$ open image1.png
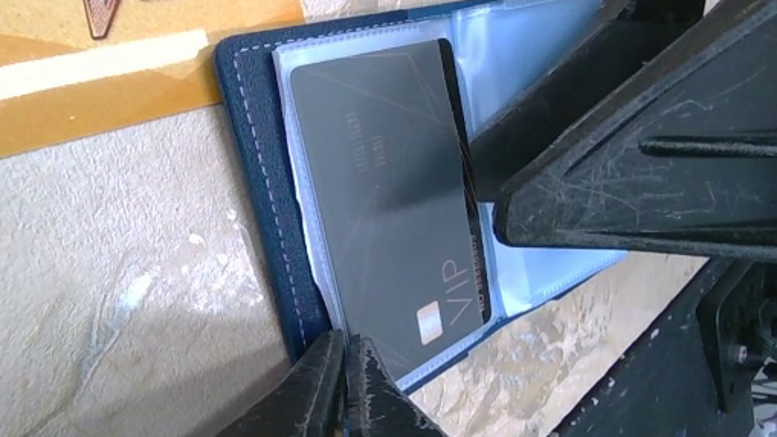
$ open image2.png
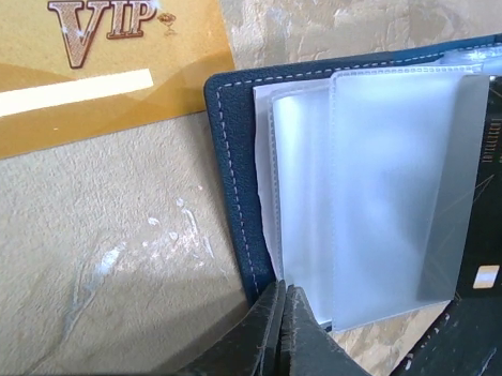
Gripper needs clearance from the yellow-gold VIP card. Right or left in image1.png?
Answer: Right.
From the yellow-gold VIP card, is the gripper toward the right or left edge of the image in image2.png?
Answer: Right.
